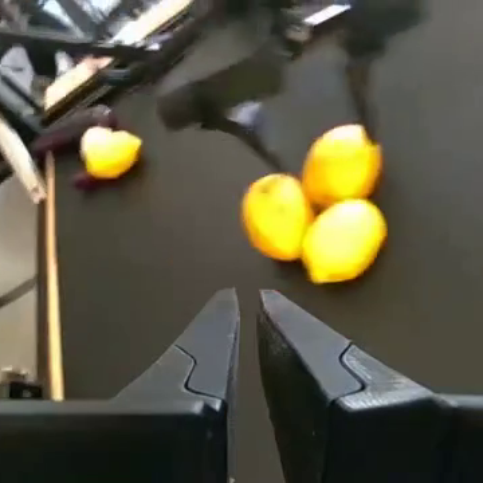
Could you tell me the width of the yellow lemon at pixel (345, 235), in cm? Return JSON. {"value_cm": 5.8}
In this picture, how far from the camera is the yellow lemon at pixel (345, 235), in cm? Return JSON. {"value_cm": 31.5}
